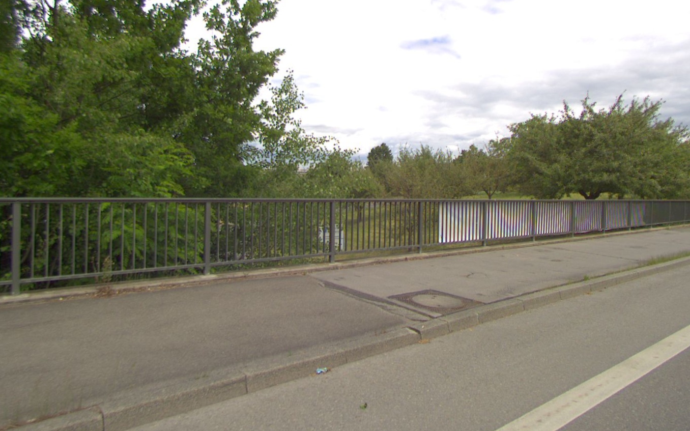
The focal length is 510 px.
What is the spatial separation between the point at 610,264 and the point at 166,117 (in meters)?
8.73

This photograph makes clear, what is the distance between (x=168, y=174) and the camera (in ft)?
25.8

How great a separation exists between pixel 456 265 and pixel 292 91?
5.17 metres

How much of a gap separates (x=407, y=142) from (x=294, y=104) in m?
54.6

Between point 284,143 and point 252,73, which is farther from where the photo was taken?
point 284,143

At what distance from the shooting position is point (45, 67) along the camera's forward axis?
21.1ft

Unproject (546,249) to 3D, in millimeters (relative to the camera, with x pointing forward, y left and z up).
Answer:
(11139, -4366, -708)

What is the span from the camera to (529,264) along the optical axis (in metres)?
9.10

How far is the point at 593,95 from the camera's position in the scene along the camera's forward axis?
1128 inches

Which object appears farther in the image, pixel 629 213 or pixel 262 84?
pixel 629 213

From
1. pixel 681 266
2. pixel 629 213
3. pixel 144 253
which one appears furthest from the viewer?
pixel 629 213

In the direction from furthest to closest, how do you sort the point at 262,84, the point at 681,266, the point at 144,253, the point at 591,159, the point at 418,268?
the point at 591,159 > the point at 681,266 > the point at 262,84 > the point at 418,268 > the point at 144,253

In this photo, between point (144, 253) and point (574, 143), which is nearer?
point (144, 253)

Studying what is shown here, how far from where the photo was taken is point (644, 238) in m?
14.5

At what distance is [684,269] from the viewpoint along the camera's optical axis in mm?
9886

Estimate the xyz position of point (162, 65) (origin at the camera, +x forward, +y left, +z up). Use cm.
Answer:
(816, 302, 238)

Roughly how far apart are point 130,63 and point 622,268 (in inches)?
343

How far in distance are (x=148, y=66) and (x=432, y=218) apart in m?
5.83

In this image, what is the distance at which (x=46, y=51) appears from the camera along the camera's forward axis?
260 inches

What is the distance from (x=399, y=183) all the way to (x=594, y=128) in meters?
13.4

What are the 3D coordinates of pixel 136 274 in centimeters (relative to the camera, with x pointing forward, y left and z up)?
(749, 311, -84)

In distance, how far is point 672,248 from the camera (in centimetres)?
1230

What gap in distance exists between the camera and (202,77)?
26.9 feet
